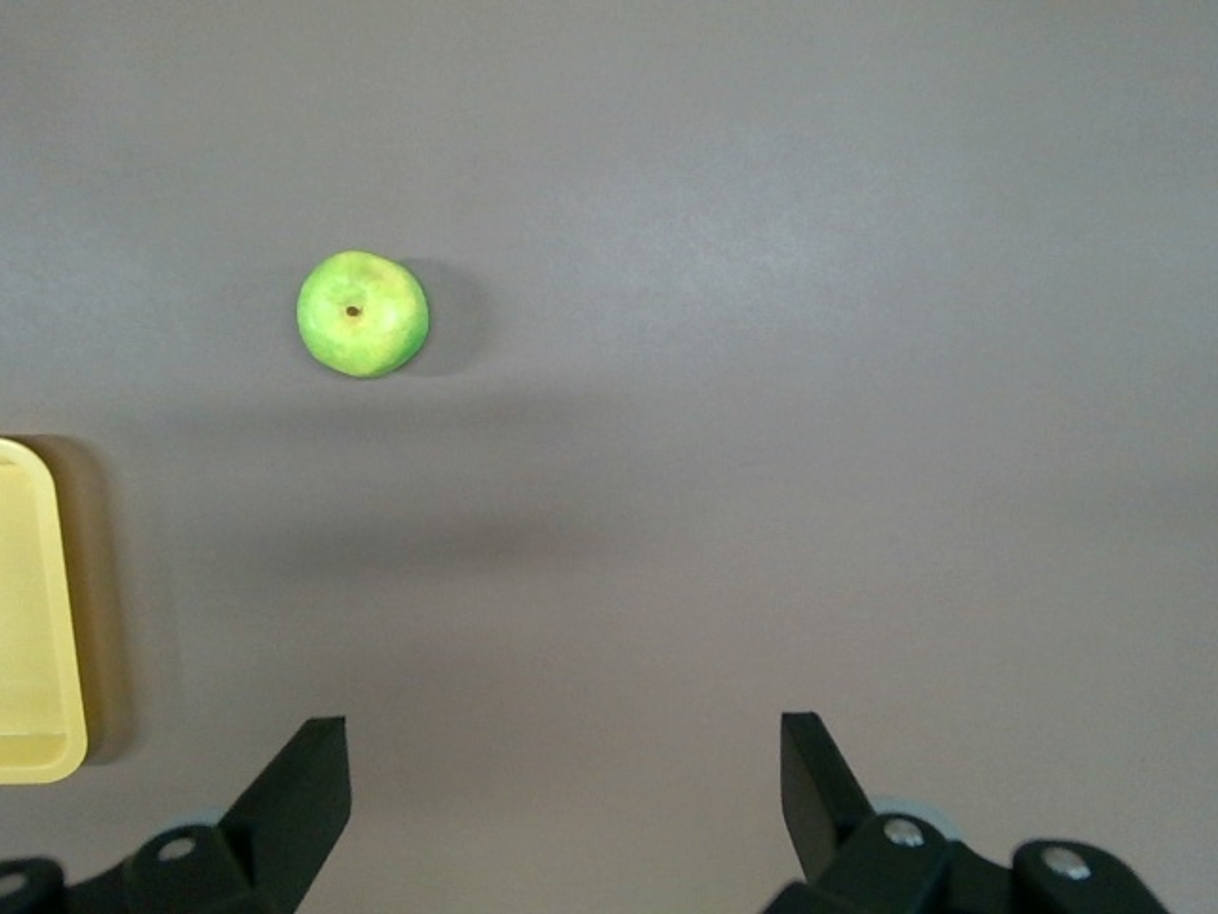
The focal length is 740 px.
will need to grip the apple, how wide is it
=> 7.9 cm.
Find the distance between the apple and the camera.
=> 45.7 cm.
